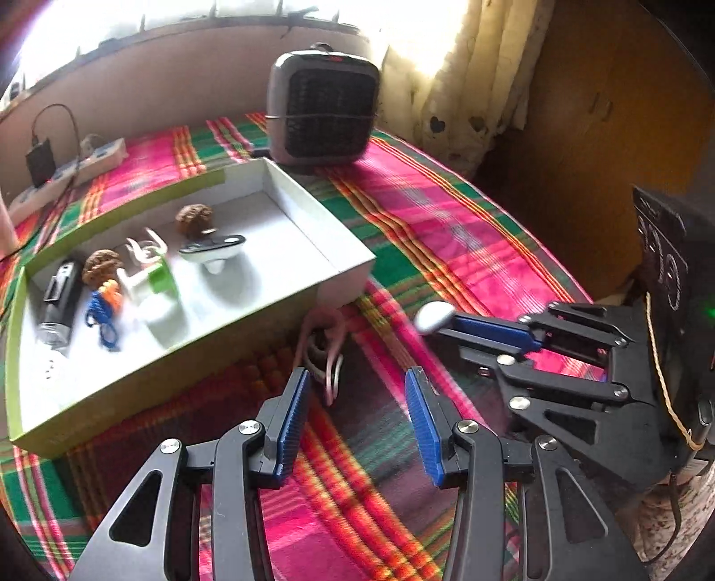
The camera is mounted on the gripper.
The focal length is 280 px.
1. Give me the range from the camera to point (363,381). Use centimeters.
14.3cm
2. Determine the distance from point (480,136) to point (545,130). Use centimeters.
27.7cm
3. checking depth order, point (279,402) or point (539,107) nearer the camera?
point (279,402)
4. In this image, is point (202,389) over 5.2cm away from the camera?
yes
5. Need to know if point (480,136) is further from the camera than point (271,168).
yes
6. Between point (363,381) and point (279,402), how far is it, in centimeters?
6.0cm
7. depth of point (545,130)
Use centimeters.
62.6cm
